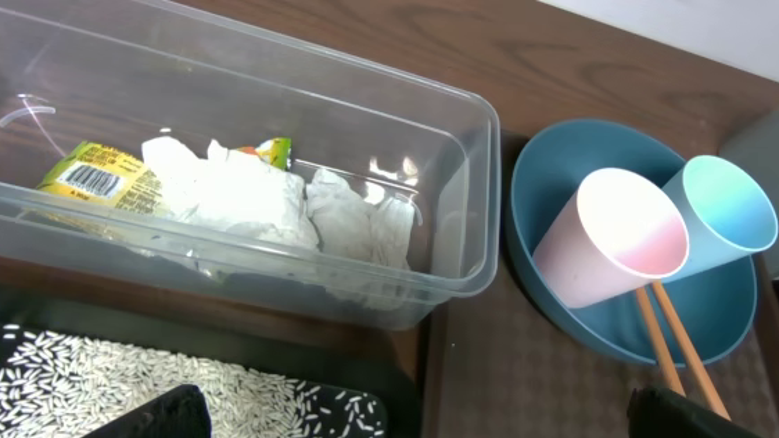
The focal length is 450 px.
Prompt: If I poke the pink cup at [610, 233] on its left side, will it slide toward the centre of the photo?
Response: No

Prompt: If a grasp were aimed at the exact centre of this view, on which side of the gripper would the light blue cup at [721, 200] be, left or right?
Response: Right

